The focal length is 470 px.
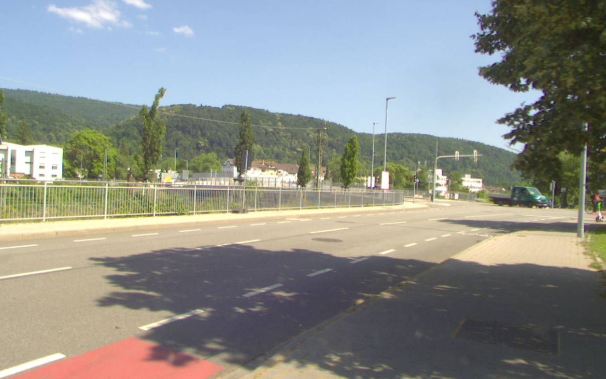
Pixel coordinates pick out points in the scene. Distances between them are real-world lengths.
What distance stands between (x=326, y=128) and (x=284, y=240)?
41.5m

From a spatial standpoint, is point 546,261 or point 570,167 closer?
point 570,167

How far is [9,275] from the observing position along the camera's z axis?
6414 millimetres

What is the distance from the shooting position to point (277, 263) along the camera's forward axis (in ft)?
30.6

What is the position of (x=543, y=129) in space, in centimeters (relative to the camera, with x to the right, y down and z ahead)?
(218, -53, 468)

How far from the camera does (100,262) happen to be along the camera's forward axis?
797 cm

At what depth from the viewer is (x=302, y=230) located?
16.1 metres

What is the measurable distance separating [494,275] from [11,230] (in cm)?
1110

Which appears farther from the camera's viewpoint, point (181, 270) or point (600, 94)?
point (181, 270)

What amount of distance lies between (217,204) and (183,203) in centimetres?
501

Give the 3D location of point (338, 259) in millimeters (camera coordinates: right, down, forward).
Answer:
(728, 1436, 10359)

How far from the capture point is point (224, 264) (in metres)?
8.80

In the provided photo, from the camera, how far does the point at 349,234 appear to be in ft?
51.7

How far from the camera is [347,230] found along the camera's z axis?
1715cm

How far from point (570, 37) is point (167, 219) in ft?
48.3

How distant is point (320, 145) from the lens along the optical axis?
5471 cm

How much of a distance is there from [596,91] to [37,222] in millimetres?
13805

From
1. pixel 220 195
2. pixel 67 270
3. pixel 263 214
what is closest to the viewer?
pixel 67 270

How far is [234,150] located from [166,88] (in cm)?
656

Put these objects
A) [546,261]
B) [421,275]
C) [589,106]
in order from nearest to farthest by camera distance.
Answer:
[589,106] < [421,275] < [546,261]

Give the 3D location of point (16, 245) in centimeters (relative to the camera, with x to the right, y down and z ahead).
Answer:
(-620, 117, 955)

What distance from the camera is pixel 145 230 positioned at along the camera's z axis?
14275 mm

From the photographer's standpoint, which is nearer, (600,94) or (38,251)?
(600,94)
